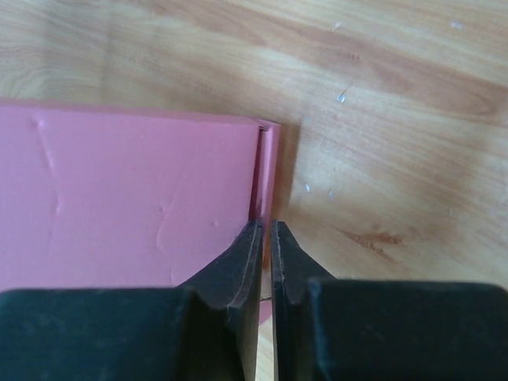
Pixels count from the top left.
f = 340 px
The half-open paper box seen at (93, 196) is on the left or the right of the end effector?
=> Left.
